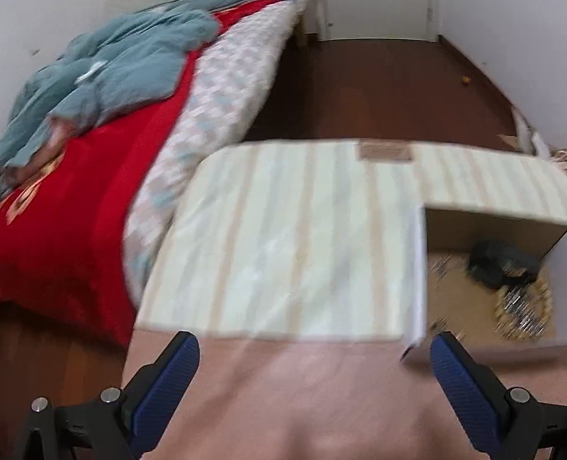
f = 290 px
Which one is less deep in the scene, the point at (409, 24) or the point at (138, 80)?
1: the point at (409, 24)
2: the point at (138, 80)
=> 2: the point at (138, 80)
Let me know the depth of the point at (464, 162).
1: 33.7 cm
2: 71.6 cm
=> 1: 33.7 cm
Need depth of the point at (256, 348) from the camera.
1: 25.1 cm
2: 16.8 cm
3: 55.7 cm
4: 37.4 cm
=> 1: 25.1 cm
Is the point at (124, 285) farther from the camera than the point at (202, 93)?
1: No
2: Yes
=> 1: No
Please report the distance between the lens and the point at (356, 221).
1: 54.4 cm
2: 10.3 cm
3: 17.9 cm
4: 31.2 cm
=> 4: 31.2 cm
